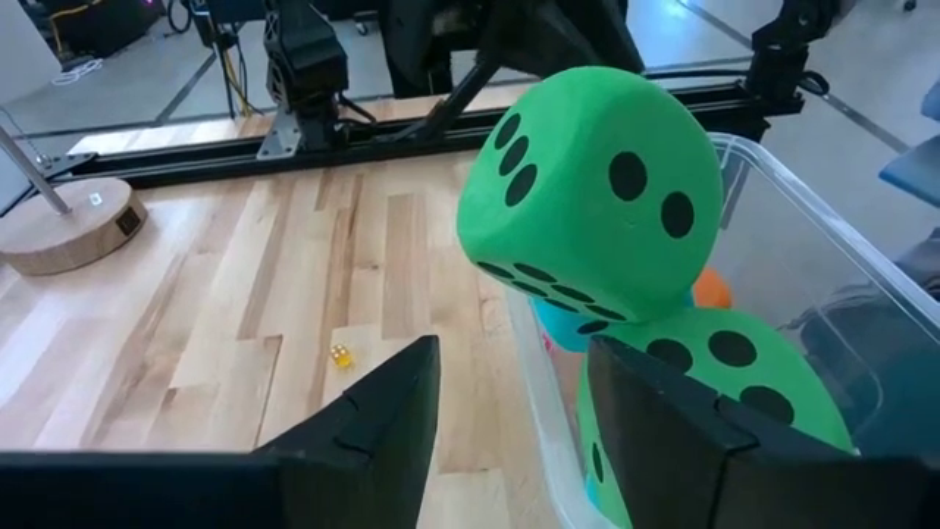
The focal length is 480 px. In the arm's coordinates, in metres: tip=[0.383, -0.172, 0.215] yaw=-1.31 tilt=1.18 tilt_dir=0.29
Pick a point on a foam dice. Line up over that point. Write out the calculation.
Foam dice: at (589, 210)
Spot straight below the gripper: below the picture
Gap right in the picture ≈ 0.027 m
Gap up in the picture ≈ 0.060 m
Picture right, in the arm's axes = (cos(yaw), sin(yaw)) = (cos(-1.31), sin(-1.31)) = (0.258, -0.966)
Picture up, in the arm's axes = (-sin(yaw), cos(yaw)) = (0.966, 0.258)
Move = gap right × picture right + gap up × picture up = 0.027 × (0.258, -0.966) + 0.060 × (0.966, 0.258) = (0.065, -0.011) m
Target = tip + move = (0.383, -0.172) + (0.065, -0.011) = (0.448, -0.183) m
Distance to move = √(0.065² + (-0.011)²) = 0.066 m
Already lined up (within 0.02 m)? 0.066 ≥ 0.02, so no
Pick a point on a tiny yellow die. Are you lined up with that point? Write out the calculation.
Tiny yellow die: at (341, 354)
Spot straight below the gripper: below the picture
Gap right in the picture ≈ -0.136 m
Gap up in the picture ≈ 0.174 m
Picture right, in the arm's axes = (cos(yaw), sin(yaw)) = (cos(-1.31), sin(-1.31)) = (0.258, -0.966)
Picture up, in the arm's axes = (-sin(yaw), cos(yaw)) = (0.966, 0.258)
Move = gap right × picture right + gap up × picture up = -0.136 × (0.258, -0.966) + 0.174 × (0.966, 0.258) = (0.133, 0.176) m
Target = tip + move = (0.383, -0.172) + (0.133, 0.176) = (0.516, 0.004) m
Distance to move = √(0.133² + 0.176²) = 0.221 m
Lined up (within 0.02 m)? 0.221 ≥ 0.02, so no
